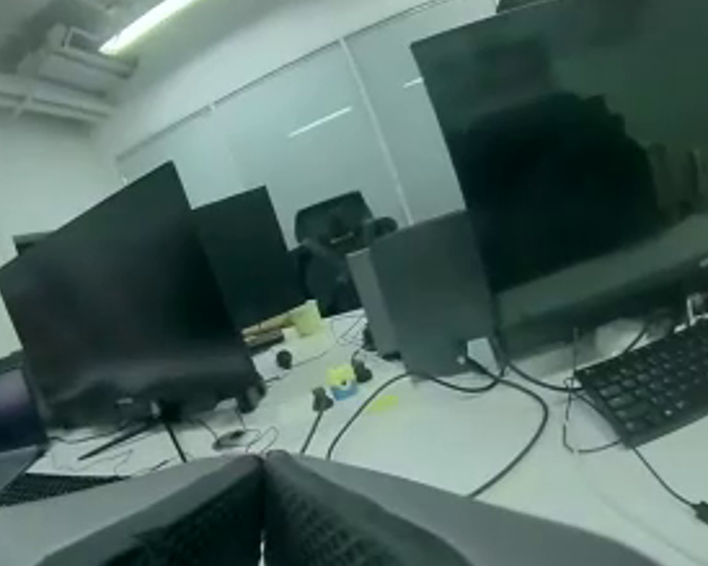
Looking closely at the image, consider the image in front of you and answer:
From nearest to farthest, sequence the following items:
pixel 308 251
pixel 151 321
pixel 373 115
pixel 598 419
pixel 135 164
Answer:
1. pixel 598 419
2. pixel 151 321
3. pixel 308 251
4. pixel 373 115
5. pixel 135 164

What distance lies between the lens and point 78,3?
2.433 m

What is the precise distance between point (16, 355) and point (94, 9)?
3484 millimetres

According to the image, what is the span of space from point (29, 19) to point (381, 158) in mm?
3395

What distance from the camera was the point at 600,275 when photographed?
0.485 m

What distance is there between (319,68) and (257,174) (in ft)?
3.597

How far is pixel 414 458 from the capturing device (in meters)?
0.489

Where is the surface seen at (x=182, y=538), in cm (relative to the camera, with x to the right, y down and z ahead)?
(-3.2, 5.3, 6.7)

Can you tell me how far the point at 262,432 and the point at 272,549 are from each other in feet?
1.997

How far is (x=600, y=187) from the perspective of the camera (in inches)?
18.22

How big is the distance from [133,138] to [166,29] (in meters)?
1.195

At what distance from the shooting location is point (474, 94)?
0.452 m

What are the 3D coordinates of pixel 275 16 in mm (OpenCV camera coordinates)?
(-624, -2441, 3088)

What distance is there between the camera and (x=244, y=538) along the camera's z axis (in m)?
0.091

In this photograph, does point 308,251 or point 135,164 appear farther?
point 135,164

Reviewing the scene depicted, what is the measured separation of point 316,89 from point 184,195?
120.49 inches

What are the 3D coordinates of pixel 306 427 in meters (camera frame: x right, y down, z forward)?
(-0.069, 0.228, 0.598)

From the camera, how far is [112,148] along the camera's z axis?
349.7 cm

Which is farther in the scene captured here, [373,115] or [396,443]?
[373,115]

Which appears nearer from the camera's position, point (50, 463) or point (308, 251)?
point (50, 463)

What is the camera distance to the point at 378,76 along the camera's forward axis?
3.099 meters

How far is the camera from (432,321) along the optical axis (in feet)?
2.162

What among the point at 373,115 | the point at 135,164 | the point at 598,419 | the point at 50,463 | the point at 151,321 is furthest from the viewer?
the point at 135,164
